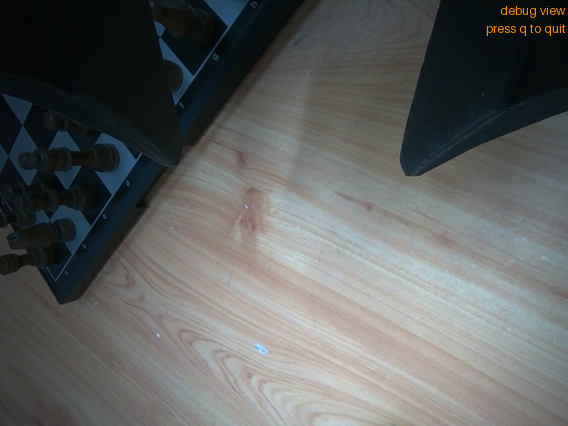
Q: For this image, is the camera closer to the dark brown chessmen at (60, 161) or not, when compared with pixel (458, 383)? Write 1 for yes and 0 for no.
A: 0
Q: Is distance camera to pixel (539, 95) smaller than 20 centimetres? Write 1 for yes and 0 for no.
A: 1
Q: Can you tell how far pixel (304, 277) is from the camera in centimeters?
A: 20.6 centimetres
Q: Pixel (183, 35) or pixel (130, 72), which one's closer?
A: Pixel (130, 72)
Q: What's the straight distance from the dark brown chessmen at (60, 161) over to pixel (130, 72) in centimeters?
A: 15.8 centimetres
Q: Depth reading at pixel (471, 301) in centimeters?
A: 16.9 centimetres
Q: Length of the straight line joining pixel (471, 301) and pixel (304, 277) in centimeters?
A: 8.2 centimetres
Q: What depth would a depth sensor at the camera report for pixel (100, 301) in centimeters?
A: 28.7 centimetres
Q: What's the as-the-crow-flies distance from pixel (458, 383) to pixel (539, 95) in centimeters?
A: 15.1 centimetres
